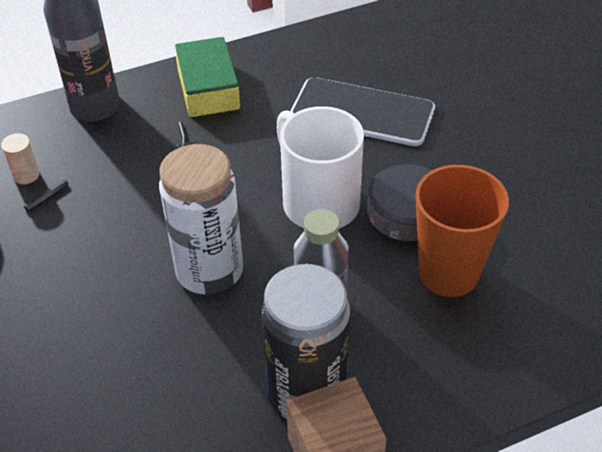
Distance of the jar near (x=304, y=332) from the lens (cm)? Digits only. 68.2
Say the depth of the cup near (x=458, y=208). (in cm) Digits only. 87.2
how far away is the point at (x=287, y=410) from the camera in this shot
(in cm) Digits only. 73.9
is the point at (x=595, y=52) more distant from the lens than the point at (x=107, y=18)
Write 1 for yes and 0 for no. 0
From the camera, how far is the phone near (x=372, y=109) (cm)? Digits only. 104.8
